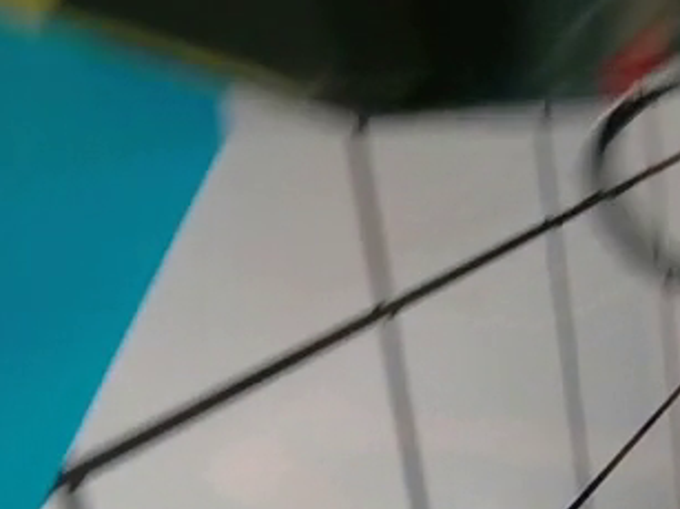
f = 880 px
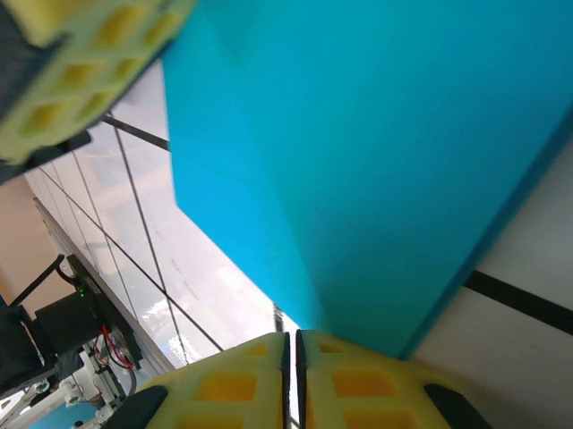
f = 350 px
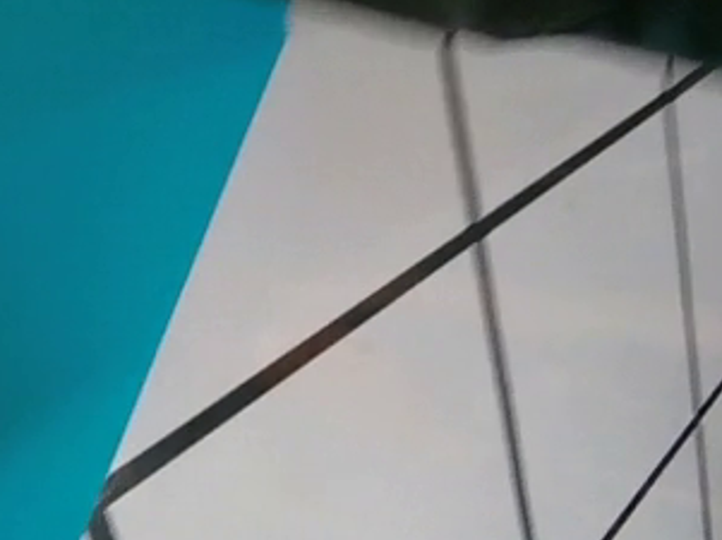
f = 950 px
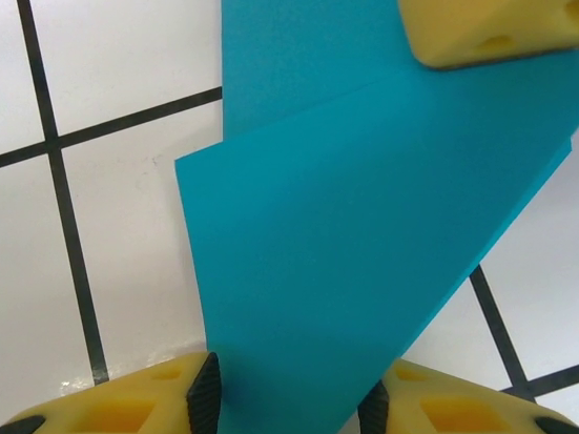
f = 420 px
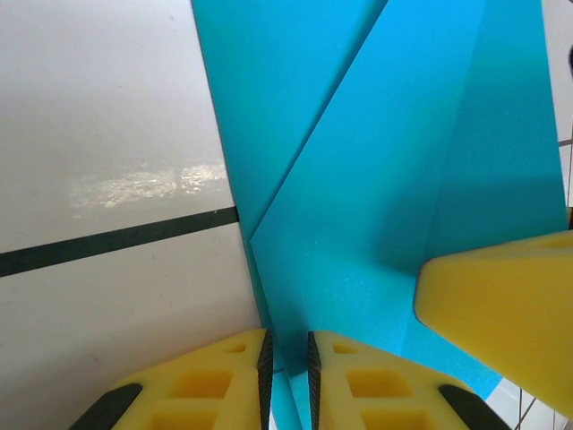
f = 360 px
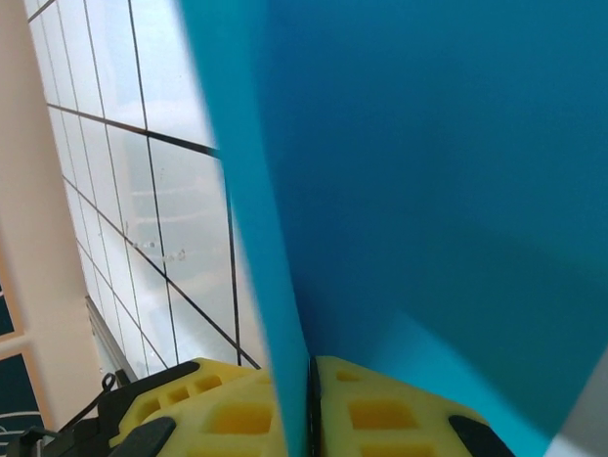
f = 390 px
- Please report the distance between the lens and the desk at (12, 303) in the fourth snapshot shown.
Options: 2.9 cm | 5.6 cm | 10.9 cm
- 10.9 cm
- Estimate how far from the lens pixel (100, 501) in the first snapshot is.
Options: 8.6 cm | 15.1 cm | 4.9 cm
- 15.1 cm
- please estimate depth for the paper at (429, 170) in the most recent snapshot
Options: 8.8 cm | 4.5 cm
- 8.8 cm
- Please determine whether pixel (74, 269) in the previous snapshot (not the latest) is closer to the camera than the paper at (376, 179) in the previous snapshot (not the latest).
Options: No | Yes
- Yes
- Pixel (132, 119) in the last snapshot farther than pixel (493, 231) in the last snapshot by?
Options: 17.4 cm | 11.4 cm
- 17.4 cm
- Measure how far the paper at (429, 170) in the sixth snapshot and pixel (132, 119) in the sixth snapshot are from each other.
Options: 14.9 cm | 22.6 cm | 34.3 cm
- 22.6 cm
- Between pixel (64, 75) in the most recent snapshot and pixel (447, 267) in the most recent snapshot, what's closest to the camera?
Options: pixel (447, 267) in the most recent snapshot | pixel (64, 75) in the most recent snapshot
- pixel (447, 267) in the most recent snapshot
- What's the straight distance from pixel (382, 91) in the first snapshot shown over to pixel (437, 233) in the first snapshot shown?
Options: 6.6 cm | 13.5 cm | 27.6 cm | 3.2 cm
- 13.5 cm
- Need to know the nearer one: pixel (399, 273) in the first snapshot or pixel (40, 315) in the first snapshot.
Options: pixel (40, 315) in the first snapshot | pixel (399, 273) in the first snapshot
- pixel (40, 315) in the first snapshot
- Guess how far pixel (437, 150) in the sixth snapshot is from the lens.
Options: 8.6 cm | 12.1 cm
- 8.6 cm
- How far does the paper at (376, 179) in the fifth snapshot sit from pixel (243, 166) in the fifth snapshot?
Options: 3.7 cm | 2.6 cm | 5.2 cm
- 5.2 cm
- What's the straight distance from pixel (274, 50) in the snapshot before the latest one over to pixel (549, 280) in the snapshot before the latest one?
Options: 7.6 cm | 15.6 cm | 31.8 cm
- 7.6 cm
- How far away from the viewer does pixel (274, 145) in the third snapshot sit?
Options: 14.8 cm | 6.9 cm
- 14.8 cm
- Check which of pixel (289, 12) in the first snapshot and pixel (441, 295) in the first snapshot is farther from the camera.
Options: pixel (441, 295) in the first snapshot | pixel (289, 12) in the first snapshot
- pixel (441, 295) in the first snapshot
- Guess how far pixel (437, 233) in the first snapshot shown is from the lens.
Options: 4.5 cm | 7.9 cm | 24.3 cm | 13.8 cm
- 24.3 cm
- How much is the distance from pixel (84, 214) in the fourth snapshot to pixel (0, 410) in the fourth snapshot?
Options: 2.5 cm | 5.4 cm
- 5.4 cm
